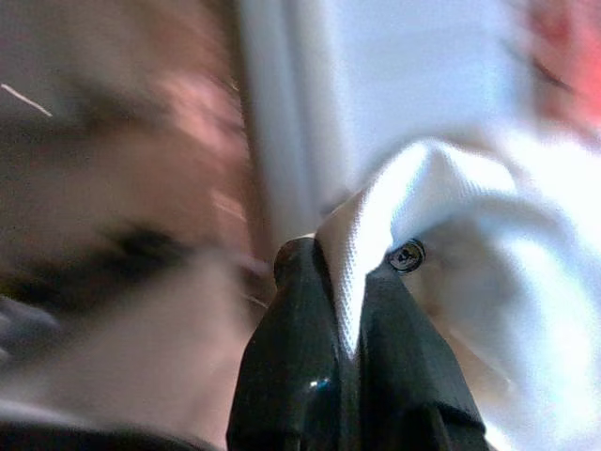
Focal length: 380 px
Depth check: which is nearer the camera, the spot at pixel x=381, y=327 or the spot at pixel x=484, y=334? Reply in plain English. In the comparison between the spot at pixel x=381, y=327 and the spot at pixel x=484, y=334, the closer to the camera is the spot at pixel x=381, y=327.
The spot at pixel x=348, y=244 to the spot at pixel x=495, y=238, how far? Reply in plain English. A string stretched from the spot at pixel x=348, y=244 to the spot at pixel x=495, y=238 would measure 1.5 inches.
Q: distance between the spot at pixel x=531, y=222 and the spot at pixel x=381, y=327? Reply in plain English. The vector from the spot at pixel x=531, y=222 to the spot at pixel x=381, y=327 has a length of 1.8 inches.
